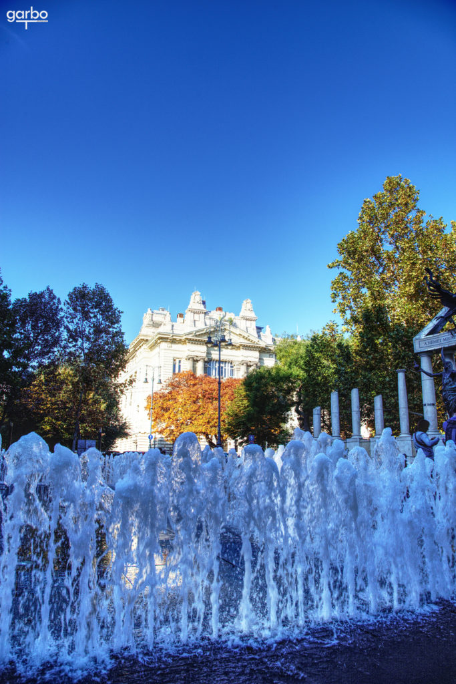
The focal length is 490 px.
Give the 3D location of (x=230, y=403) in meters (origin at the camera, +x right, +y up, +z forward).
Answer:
(0.21, -4.71, 37.50)

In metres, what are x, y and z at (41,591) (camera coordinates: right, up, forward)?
(-1.97, -2.63, 5.14)

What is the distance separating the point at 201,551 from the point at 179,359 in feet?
156

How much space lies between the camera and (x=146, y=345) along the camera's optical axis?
57.2 m

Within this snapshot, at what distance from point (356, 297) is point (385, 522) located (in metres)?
22.0

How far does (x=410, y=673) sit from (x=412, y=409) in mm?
24090

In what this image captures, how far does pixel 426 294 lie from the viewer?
2412 cm

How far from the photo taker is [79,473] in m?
4.67

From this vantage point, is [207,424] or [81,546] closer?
[81,546]

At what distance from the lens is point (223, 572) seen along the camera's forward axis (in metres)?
5.91

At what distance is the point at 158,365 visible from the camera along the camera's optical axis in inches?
2064

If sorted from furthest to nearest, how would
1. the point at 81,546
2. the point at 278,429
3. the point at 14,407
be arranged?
1. the point at 278,429
2. the point at 14,407
3. the point at 81,546

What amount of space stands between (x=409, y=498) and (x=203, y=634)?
314cm

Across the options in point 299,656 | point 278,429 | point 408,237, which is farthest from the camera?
point 278,429

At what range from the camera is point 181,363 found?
52.3 metres

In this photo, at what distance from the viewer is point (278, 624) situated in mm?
4430

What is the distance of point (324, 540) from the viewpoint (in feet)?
17.1

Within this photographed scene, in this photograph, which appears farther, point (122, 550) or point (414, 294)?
point (414, 294)

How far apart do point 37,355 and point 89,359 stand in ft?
7.28

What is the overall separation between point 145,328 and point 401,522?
5714 cm

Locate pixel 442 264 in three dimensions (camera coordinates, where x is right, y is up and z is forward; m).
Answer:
(10.90, 3.92, 24.75)

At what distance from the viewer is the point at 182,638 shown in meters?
4.12

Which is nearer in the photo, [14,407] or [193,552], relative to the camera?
[193,552]
